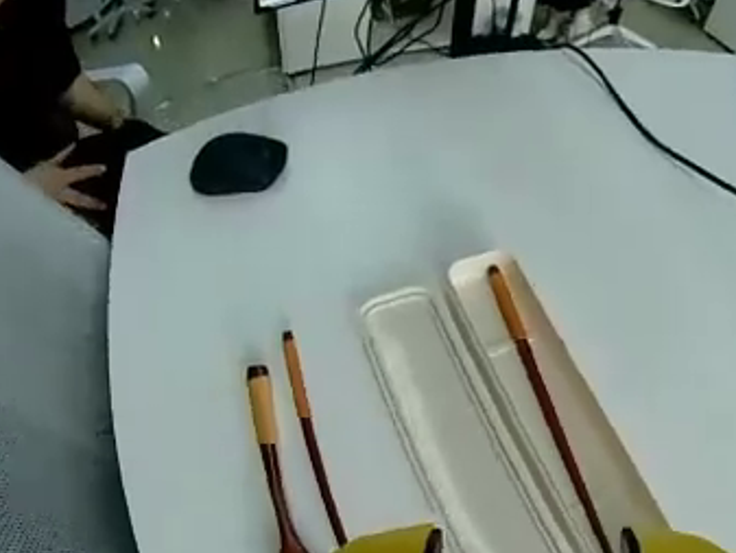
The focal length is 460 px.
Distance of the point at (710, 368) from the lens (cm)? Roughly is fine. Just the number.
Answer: 26
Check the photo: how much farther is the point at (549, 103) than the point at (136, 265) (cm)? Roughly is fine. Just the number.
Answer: 8
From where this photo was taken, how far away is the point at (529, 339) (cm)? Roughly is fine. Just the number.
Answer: 29
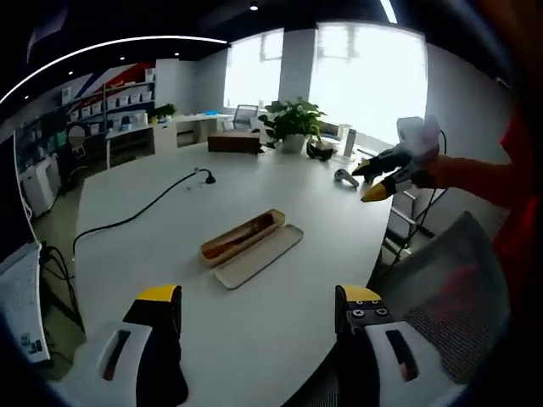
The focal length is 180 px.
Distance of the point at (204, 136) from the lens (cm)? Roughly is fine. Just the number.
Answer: 341
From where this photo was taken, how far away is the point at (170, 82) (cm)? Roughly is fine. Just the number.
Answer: 372
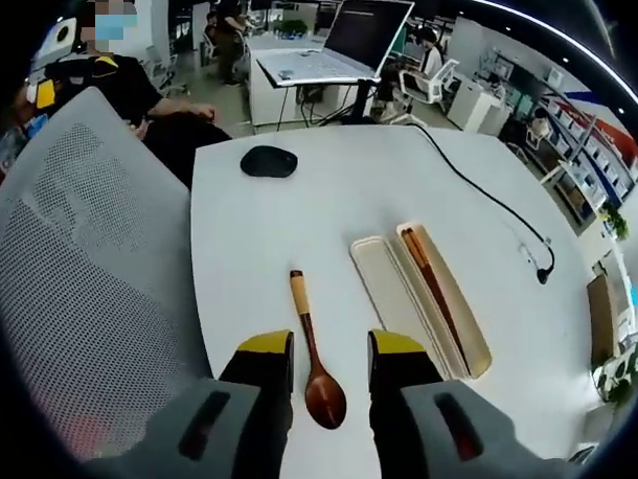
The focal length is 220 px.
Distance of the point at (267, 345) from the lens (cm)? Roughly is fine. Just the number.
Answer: 9
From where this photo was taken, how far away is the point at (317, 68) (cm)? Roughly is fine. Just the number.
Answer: 45
